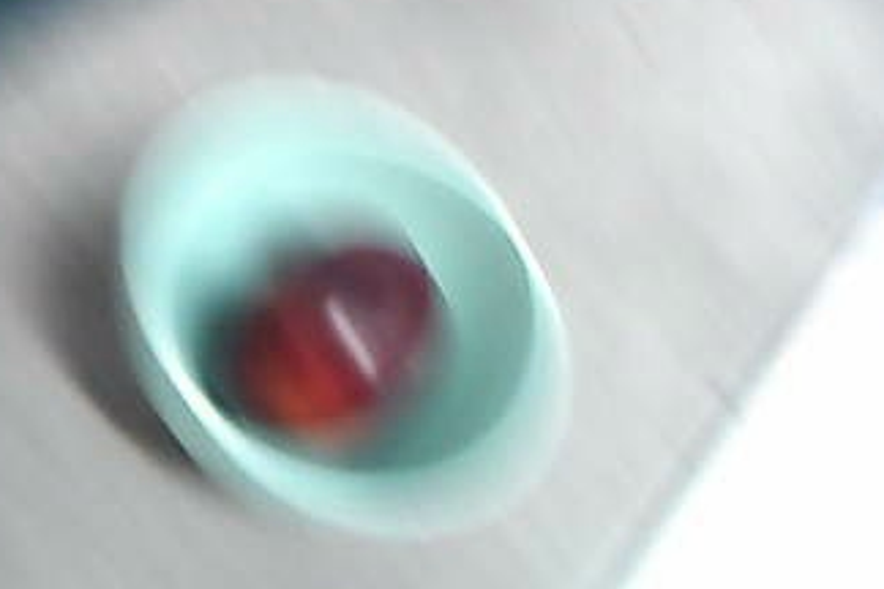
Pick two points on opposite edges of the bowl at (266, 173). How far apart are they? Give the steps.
Actual size ≈ 12.3 cm
Opposite edges: (124, 306), (555, 306)
Apparent size = 555 - 124 = 431 px
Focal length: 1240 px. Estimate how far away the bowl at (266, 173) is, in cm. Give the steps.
Distance = focal length × actual size / apparent size = 1240 × 12.3 / 431 = 35.4 cm
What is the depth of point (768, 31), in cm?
53.4
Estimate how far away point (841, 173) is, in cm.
51.9
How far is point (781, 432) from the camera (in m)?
0.448
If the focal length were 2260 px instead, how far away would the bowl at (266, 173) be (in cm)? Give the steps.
Distance = focal length × actual size / apparent size = 2260 × 12.3 / 431 = 64.5 cm
